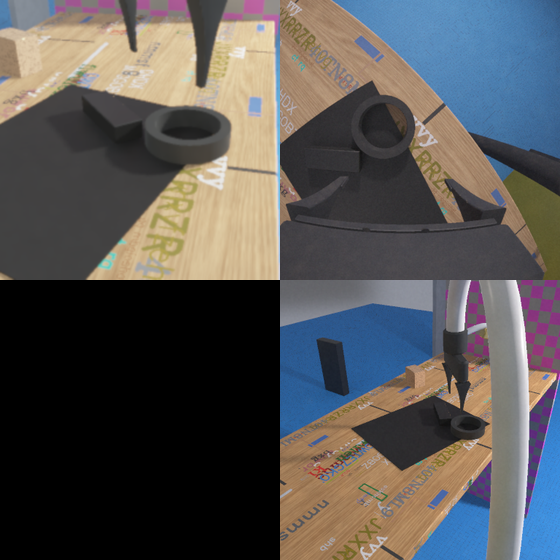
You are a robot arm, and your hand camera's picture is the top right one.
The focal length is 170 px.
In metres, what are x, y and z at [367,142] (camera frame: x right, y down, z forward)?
(-0.086, 0.003, 0.263)

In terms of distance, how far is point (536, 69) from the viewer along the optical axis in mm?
1179

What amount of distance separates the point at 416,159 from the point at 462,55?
1.083 meters

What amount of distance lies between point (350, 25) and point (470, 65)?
105.9 cm

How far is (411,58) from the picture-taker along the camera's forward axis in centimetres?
104.7

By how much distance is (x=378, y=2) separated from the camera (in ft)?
3.076

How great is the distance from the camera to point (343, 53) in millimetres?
242

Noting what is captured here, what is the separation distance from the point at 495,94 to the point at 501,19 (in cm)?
73.2

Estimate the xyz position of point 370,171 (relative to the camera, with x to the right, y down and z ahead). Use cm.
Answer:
(-8.7, 5.6, 27.9)

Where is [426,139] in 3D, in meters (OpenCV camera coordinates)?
(0.012, -0.001, 0.284)

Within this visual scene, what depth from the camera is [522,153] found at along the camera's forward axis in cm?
53.6

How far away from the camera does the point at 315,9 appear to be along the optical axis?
0.700 feet

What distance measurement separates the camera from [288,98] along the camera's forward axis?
0.237 metres

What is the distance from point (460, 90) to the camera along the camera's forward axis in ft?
3.691

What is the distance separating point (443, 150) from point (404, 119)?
8.8cm

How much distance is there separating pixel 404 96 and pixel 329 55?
15.7 centimetres

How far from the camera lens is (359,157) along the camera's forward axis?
0.818 feet
